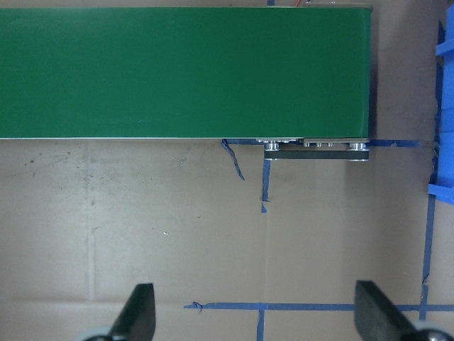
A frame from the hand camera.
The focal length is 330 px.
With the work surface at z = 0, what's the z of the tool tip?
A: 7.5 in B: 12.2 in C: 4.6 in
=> B
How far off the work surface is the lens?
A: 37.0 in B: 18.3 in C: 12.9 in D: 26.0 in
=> B
